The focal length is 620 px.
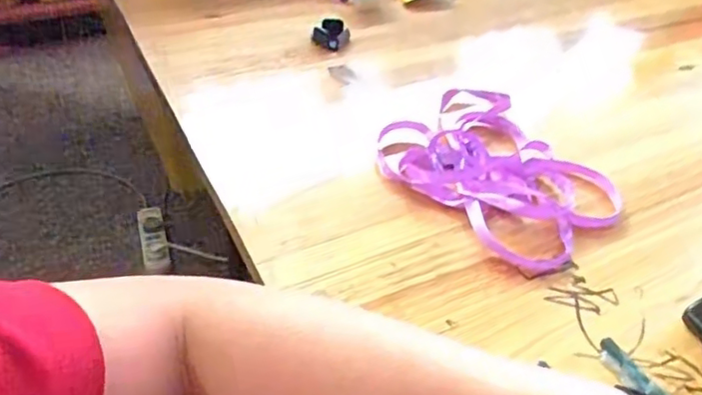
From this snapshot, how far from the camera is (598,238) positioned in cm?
43.9

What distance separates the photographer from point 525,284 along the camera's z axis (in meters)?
0.405

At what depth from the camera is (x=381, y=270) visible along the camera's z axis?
404 mm

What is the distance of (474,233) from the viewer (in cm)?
43.5

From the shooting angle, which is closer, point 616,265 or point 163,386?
point 163,386

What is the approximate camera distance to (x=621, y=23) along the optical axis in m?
0.753

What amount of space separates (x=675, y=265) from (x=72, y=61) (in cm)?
187.2

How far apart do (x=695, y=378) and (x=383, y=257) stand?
0.646ft

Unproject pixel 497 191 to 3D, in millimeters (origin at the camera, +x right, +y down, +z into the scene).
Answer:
(107, -4, 451)

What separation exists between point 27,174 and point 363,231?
149.0 cm

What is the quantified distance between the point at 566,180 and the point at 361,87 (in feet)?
0.763

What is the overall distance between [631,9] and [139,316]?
0.736 m

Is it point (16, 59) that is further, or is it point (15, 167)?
point (16, 59)

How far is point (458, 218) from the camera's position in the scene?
0.447 meters

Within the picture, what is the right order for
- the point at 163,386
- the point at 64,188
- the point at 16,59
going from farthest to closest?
the point at 16,59
the point at 64,188
the point at 163,386

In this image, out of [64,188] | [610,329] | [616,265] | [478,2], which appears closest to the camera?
[610,329]

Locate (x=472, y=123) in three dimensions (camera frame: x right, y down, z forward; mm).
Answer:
(102, -62, 520)

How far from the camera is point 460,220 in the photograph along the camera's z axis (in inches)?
17.55

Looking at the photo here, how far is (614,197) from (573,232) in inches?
2.33

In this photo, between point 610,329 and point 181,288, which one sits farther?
point 610,329

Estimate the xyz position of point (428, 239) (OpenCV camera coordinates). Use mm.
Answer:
(54, 29, 430)

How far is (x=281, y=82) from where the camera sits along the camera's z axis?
24.29 inches

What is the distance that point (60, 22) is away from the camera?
224.8 centimetres
